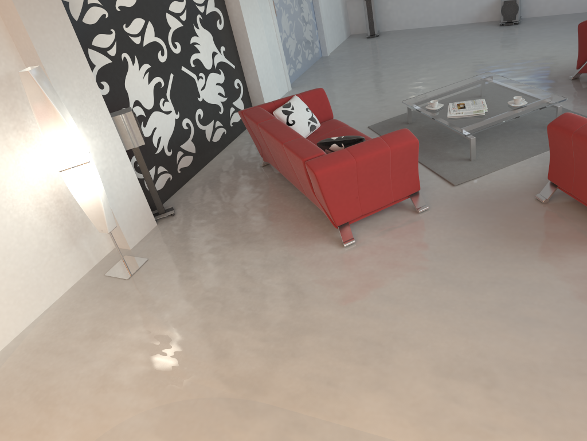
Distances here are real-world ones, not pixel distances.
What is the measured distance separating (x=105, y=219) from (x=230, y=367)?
1695 mm

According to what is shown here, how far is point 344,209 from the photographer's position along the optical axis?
402cm

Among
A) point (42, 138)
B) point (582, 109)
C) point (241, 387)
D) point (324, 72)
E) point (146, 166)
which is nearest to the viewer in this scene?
point (241, 387)

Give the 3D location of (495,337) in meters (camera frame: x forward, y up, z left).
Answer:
(3.01, -0.69, -1.20)

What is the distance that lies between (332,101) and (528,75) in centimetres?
239

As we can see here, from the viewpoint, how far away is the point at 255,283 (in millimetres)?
3898

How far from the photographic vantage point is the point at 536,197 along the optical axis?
403 centimetres

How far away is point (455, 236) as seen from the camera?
3.87 metres

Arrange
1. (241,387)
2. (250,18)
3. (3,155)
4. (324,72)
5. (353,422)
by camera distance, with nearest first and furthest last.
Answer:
1. (353,422)
2. (241,387)
3. (3,155)
4. (250,18)
5. (324,72)

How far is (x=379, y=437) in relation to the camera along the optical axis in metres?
2.64

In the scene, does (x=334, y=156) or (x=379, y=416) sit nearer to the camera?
(x=379, y=416)

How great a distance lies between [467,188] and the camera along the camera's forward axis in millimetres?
4387

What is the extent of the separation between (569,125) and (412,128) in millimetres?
2119

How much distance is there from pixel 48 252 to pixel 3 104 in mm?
1196

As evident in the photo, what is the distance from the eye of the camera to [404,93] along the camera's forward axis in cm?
646

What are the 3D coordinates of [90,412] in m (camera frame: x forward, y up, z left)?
(3.18, -1.20, 1.27)

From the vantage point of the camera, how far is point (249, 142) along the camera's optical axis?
6194 mm

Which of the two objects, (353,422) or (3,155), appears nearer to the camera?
(353,422)

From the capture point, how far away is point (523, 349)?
2901mm

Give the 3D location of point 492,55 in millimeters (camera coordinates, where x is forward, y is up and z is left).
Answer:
(6924, 2237, -2713)

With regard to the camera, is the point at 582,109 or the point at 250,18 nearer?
the point at 582,109

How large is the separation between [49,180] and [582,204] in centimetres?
419

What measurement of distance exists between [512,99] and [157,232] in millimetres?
3685
